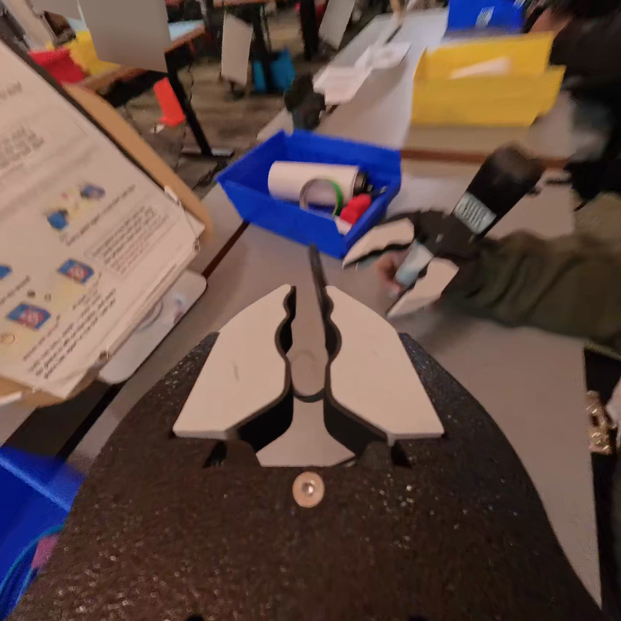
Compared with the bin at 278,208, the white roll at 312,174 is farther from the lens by 7 centimeters.
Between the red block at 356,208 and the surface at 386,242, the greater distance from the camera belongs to the red block at 356,208.
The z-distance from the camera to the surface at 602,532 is 26 centimeters.
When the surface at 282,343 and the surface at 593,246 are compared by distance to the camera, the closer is the surface at 282,343.
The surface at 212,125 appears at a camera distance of 268 centimeters.
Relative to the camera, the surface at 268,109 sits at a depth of 269 centimeters.
